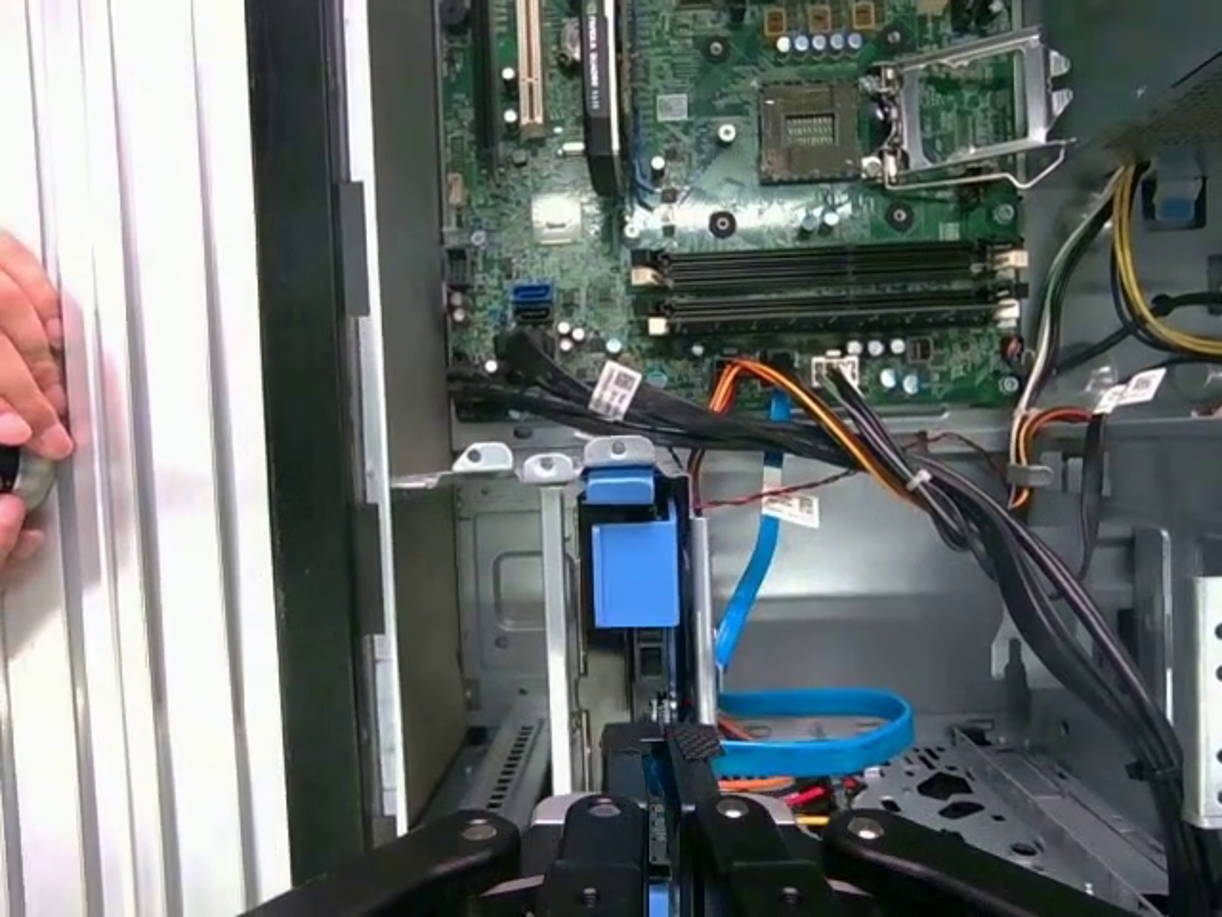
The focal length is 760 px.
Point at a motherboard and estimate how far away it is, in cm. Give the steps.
Position in the image: (669, 201)
Opposite edges: (443, 204), (1020, 204)
Size in the image = 1020 - 443 = 577 px
Real size ≈ 24.6 cm
Depth = focal length * real size / size in the image = 760 * 24.6 / 577 = 32.4 cm
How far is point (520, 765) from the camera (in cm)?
28.8
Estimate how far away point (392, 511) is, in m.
0.185
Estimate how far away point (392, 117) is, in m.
0.262
